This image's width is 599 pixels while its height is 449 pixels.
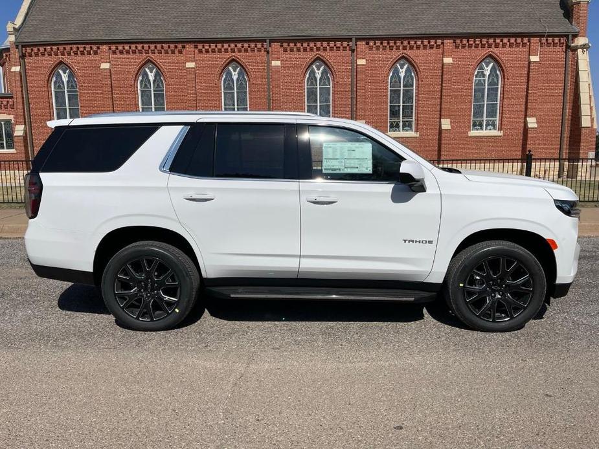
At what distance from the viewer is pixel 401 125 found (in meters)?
23.0

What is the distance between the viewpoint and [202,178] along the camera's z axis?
4102 millimetres

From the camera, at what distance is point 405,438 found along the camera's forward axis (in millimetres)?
2617

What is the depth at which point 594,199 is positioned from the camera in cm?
1301

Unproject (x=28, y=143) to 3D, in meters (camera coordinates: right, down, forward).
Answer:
(-14.02, -4.21, 23.30)

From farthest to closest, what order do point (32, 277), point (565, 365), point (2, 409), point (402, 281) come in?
1. point (32, 277)
2. point (402, 281)
3. point (565, 365)
4. point (2, 409)

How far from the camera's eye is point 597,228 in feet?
30.3

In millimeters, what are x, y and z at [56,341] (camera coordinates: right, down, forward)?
(-2191, 1052, 4047)

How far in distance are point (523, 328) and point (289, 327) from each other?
7.30ft

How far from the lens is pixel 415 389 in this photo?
3160 millimetres

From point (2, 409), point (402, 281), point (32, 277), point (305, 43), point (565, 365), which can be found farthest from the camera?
point (305, 43)

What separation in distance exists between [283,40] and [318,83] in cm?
269

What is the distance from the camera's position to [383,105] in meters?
22.6

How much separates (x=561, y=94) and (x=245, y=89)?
15.7 metres

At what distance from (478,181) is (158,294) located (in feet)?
10.3

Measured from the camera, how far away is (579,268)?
21.3 ft

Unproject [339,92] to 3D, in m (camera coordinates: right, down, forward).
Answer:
(2.02, -6.66, 22.61)

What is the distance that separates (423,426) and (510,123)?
22.9 meters

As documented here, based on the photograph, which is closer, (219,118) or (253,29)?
(219,118)

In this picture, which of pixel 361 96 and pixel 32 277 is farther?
pixel 361 96

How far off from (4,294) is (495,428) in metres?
5.48

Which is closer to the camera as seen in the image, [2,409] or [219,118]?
[2,409]

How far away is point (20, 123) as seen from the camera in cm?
2312
